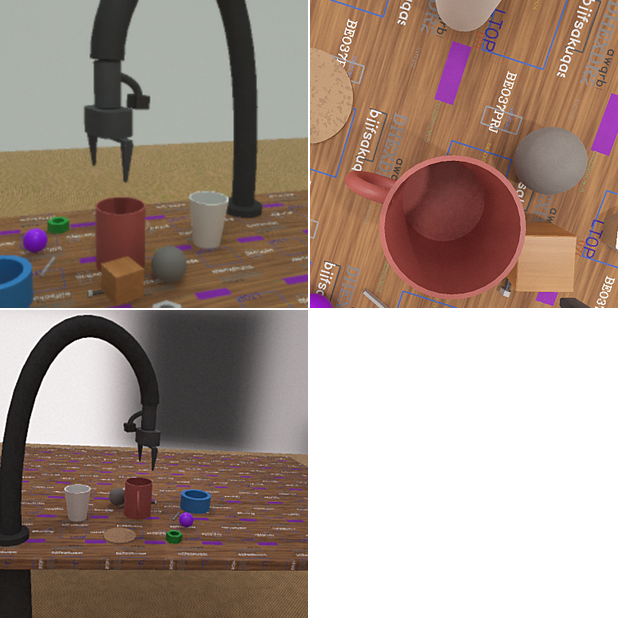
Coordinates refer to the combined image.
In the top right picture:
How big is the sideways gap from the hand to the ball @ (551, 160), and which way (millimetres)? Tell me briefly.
About 94 mm to the right.
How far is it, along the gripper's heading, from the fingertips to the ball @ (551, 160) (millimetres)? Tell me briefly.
106 mm or so.
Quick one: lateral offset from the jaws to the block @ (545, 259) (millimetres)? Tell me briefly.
Close to 96 mm to the right.
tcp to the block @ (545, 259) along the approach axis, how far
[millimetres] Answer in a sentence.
The block @ (545, 259) is 114 mm ahead.
